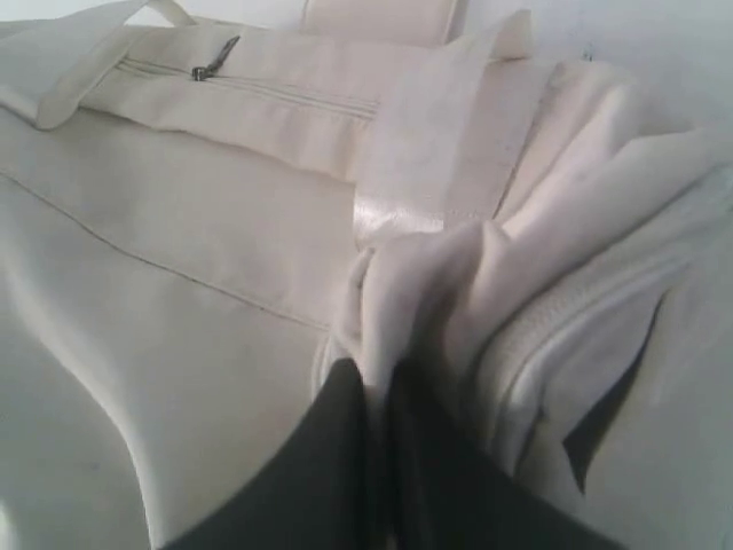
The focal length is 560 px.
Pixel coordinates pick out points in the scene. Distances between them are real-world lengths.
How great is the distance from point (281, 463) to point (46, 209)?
0.846ft

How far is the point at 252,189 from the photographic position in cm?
28.3

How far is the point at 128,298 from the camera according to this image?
24.4 centimetres

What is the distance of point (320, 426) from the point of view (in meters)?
0.088

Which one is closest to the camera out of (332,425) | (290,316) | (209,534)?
(209,534)

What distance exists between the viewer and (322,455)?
0.080m

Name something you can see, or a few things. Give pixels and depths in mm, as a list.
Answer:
- side pocket zipper (219, 60): 321 mm
- strap (93, 59): 339 mm

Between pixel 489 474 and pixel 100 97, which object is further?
pixel 100 97

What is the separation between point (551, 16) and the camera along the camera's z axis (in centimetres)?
31.7

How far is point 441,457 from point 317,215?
196 millimetres

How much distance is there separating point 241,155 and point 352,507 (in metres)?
0.253

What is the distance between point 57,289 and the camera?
24.6 centimetres

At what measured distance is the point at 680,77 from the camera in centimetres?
28.6

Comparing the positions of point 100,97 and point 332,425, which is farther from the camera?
point 100,97

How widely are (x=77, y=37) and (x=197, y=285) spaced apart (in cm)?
19.7

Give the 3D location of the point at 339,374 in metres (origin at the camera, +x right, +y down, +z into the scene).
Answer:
(-0.005, 0.024, 0.108)

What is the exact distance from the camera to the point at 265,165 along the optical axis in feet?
0.961

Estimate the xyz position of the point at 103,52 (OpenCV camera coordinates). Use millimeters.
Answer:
(-157, -119, 342)
